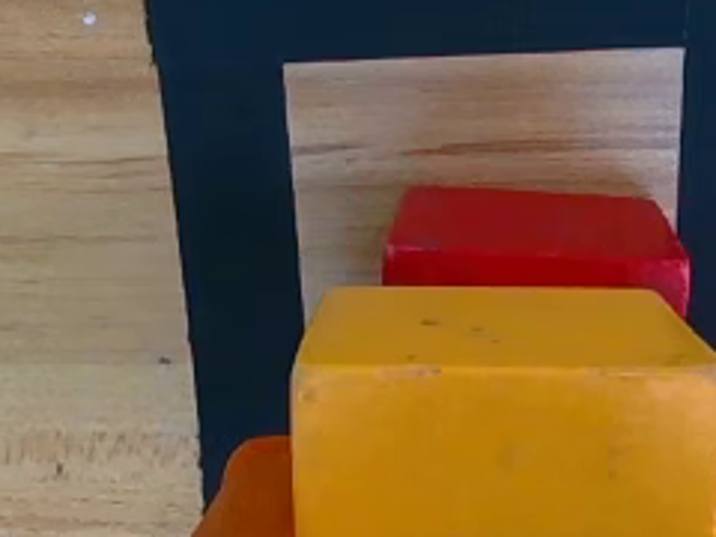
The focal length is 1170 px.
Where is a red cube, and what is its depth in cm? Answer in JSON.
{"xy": [535, 237], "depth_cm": 15.9}
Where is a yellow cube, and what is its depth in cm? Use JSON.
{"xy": [508, 493], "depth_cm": 11.2}
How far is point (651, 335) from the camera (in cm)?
11.9
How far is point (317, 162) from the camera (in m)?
0.189
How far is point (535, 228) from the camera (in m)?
0.164
